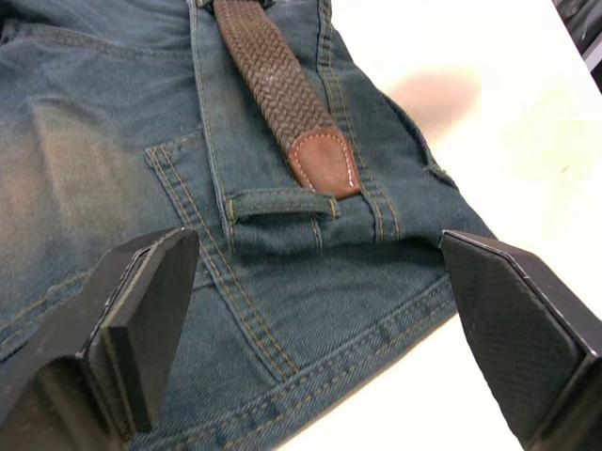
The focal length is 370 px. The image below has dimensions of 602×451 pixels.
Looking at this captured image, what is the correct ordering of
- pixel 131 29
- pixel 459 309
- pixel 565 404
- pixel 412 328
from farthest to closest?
1. pixel 131 29
2. pixel 412 328
3. pixel 459 309
4. pixel 565 404

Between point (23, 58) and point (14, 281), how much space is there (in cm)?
16.5

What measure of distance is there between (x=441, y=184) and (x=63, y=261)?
0.202 m

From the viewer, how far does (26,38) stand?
0.252 meters

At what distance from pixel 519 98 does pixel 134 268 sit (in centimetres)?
34.5

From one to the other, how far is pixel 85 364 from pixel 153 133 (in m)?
0.198

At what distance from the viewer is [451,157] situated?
0.254 meters

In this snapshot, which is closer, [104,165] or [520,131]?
[104,165]

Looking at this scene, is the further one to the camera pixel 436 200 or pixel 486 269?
pixel 436 200

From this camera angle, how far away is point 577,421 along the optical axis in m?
0.059

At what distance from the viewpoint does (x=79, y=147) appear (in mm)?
217

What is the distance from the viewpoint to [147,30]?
27.9 centimetres

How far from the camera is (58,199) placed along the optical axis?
0.190 m

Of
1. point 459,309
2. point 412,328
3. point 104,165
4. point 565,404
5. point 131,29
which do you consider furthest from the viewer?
point 131,29

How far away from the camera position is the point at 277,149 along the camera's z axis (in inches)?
8.67

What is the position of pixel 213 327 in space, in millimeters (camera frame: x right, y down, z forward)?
(-37, 43, 158)

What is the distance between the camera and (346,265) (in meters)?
0.178

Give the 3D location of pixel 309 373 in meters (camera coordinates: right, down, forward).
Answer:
(0.004, 0.059, 0.148)

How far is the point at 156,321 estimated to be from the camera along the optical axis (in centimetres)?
7.1

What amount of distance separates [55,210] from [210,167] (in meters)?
0.080

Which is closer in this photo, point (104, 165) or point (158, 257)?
point (158, 257)

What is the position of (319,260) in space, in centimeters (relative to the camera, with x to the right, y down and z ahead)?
(0.9, 1.7, 17.8)

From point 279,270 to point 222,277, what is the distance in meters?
0.027
